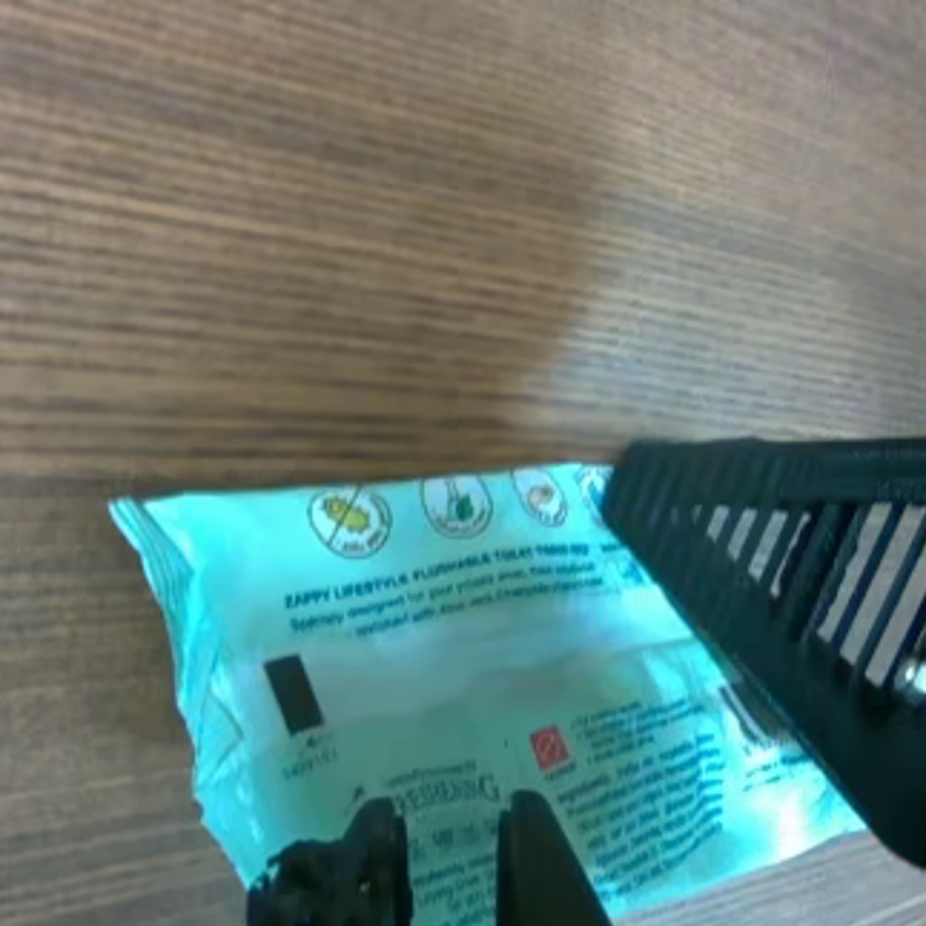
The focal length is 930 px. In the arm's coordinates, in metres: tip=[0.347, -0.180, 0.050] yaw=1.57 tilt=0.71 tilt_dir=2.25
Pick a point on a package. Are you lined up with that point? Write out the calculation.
Package: at (442, 657)
Spot straight below the gripper: (293, 753)
Offset right in the image ≈ 0.027 m
Offset up in the image ≈ 0.010 m
Image right, in the arm's axes = (cos(yaw), sin(yaw)) = (cos(1.57), sin(1.57)) = (0.001, 1.000)
Image up, in the arm's axes = (-sin(yaw), cos(yaw)) = (-1.000, 0.001)
Move = offset right · image right + offset up · image up = 0.027 · (0.001, 1.000) + 0.010 · (-1.000, 0.001) = (-0.010, 0.027) m
Goal = tip + move = (0.347, -0.180) + (-0.010, 0.027) = (0.337, -0.153) m
Length of the move = √((-0.010)² + 0.027²) = 0.029 m
Lined up (within 0.02 m)? 0.029 ≥ 0.02, so no
